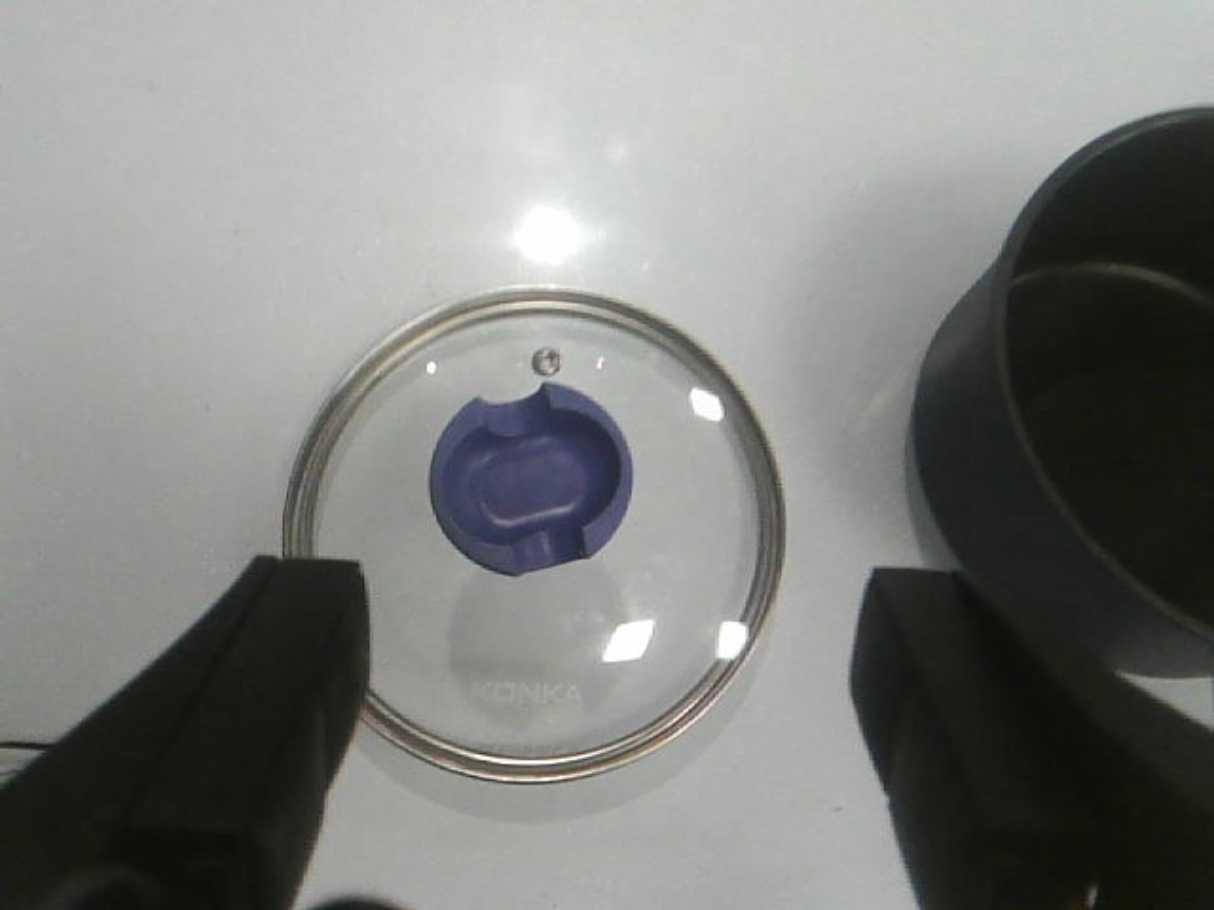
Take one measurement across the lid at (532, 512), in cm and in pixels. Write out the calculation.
Real size ≈ 17.7 cm
Edges: (435, 313), (648, 749)
Apparent size = √((648 - 435)² + (749 - 313)²) = 485 px
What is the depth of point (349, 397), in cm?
34.7
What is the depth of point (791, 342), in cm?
36.4
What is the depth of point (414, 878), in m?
0.293
